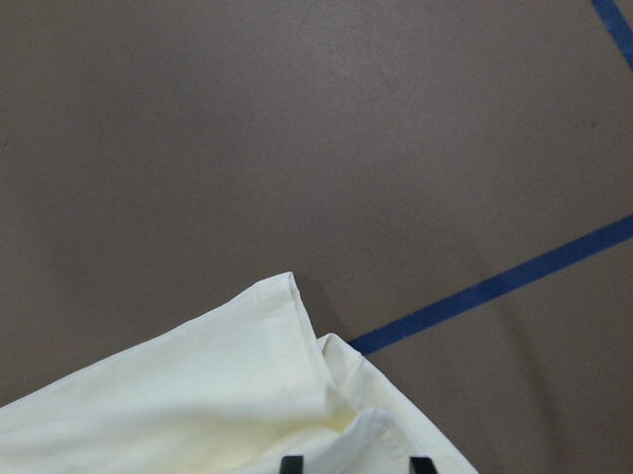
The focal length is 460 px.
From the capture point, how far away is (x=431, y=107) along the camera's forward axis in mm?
237

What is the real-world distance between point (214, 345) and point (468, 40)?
0.205 m

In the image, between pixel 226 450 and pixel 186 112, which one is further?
pixel 186 112

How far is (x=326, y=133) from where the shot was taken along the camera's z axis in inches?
9.52

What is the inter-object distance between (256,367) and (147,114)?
0.151 meters

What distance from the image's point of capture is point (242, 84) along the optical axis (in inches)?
9.85

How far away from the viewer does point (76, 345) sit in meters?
0.244

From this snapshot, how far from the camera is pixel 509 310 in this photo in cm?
22.2

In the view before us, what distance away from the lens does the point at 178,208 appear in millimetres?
246

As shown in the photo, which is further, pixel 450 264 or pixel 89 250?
pixel 89 250

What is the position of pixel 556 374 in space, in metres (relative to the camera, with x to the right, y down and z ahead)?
(0.113, 0.066, 0.216)

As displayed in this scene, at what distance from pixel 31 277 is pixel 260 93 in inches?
6.38

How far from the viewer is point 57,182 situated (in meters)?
0.256

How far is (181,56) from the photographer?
25.6cm

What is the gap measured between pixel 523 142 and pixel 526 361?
108 mm

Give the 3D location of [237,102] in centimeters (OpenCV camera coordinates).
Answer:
(-4.4, -7.3, 24.9)

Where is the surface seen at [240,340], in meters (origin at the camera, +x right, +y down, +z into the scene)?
(-0.039, 0.053, 0.230)

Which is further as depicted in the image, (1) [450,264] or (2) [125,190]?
(2) [125,190]

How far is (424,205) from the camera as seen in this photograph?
0.232m

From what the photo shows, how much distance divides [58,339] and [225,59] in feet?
0.581

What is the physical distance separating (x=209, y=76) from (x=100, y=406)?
18.5cm
